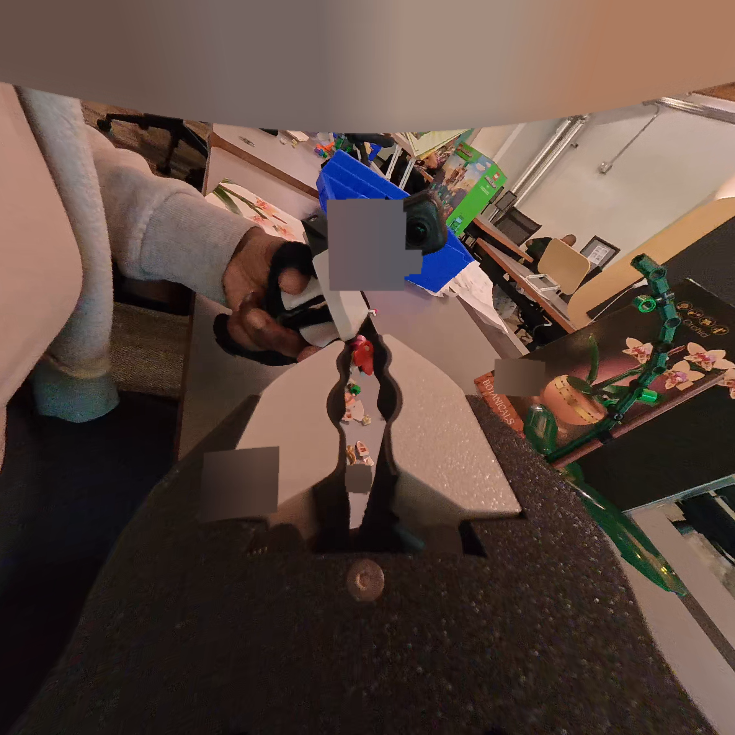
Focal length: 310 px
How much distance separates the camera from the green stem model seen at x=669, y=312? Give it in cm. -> 16.9 centimeters
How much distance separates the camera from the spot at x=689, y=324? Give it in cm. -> 32.5 centimeters
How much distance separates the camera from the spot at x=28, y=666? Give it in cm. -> 18.2 centimeters
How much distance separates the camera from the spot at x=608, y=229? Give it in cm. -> 438.6 centimeters
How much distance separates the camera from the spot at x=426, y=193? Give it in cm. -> 22.5 centimeters
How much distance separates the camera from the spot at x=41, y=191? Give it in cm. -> 16.0 centimeters
